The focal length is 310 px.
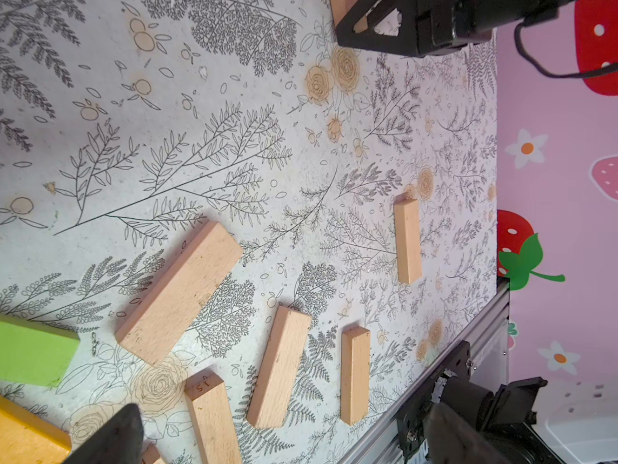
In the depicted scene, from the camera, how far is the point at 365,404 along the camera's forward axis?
1.087ft

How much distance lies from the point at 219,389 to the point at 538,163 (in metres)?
0.615

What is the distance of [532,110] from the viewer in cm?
55.2

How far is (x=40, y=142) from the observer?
147 mm

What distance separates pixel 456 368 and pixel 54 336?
518 millimetres

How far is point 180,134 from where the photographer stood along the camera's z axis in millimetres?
193

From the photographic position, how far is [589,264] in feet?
1.832

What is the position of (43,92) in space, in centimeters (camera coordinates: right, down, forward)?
(-13.1, -6.4, 14.6)

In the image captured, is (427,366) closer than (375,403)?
No

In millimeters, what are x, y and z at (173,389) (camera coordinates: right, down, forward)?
(-92, 101, 204)

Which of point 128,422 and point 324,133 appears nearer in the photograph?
point 128,422

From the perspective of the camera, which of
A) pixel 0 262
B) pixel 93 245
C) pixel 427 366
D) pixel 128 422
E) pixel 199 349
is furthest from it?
pixel 427 366

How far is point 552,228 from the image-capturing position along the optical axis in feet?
1.903

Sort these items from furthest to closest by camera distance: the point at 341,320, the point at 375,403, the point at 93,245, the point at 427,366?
the point at 427,366 > the point at 375,403 > the point at 341,320 > the point at 93,245

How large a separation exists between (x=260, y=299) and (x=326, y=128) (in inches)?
5.91

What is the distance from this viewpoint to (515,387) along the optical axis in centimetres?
42.2

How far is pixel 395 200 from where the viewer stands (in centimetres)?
36.1

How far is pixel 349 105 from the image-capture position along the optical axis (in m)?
0.297

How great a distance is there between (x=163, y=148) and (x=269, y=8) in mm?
129

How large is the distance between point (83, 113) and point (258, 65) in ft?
0.395

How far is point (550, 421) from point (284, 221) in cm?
35.9

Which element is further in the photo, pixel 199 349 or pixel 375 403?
pixel 375 403

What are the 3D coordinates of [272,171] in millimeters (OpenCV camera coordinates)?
(-30, -44, 243)
